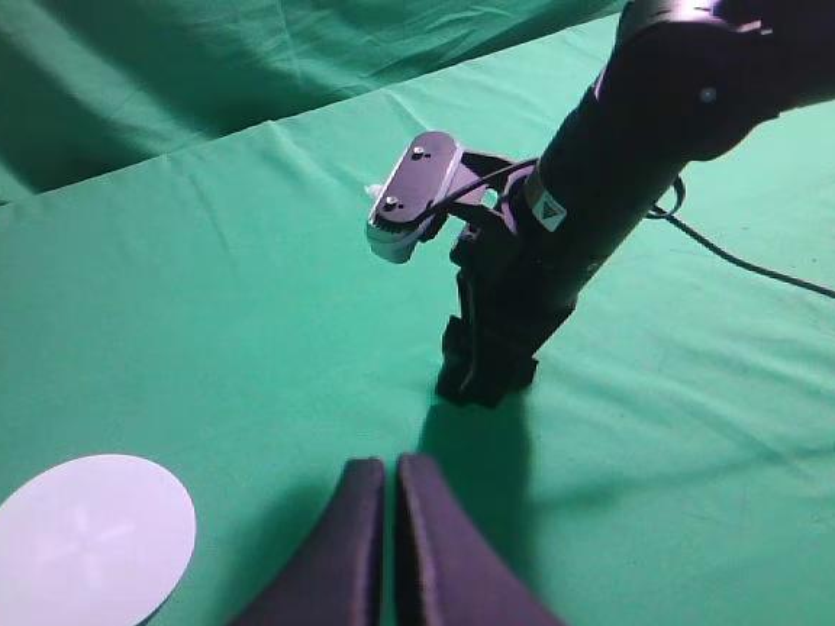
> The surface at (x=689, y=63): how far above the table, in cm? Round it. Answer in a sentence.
It's 24 cm up.
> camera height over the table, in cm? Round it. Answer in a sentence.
The camera is at 36 cm.
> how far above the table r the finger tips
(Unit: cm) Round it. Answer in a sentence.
The tips are 25 cm up.
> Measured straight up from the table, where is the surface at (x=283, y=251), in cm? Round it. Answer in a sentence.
It's 0 cm up.
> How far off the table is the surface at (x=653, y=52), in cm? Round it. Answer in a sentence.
Its height is 24 cm.
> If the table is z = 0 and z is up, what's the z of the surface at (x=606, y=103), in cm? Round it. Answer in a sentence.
Its height is 21 cm.
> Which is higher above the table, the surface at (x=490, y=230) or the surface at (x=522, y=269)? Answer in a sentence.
It's the surface at (x=490, y=230).
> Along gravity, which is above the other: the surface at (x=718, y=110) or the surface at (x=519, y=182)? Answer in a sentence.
It's the surface at (x=718, y=110).
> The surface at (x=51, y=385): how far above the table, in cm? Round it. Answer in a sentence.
It's 0 cm up.
